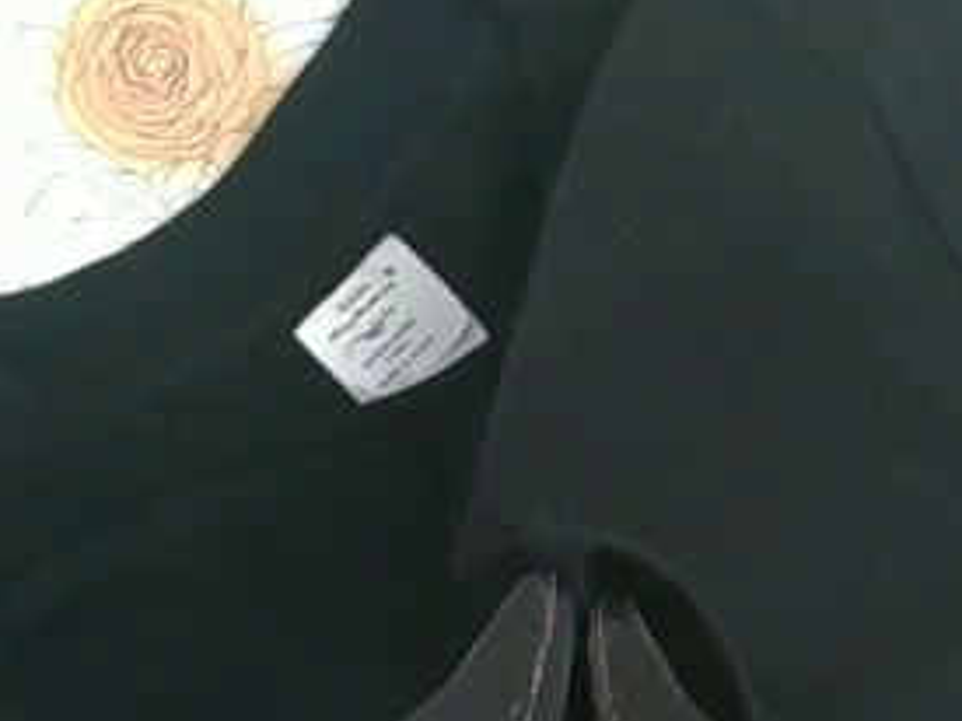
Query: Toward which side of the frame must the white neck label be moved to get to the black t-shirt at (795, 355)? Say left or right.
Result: Right
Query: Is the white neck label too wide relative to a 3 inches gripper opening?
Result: No
